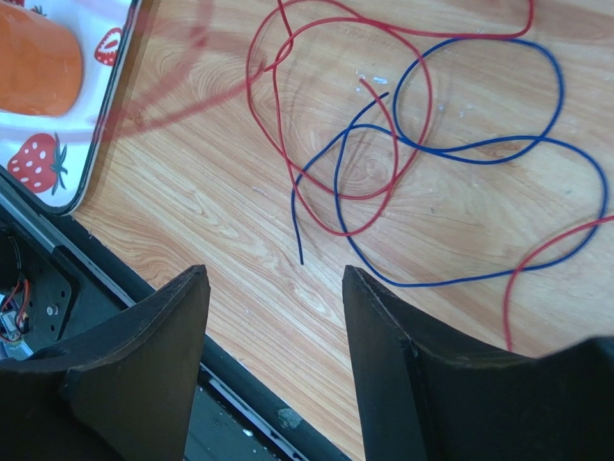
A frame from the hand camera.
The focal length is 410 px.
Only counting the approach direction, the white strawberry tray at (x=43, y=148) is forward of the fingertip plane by 0.228 m.
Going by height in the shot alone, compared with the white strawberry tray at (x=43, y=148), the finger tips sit lower.
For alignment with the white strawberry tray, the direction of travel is left.
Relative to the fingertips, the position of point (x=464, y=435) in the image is lower.
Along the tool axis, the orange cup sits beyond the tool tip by 0.205 m.
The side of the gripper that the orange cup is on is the left.
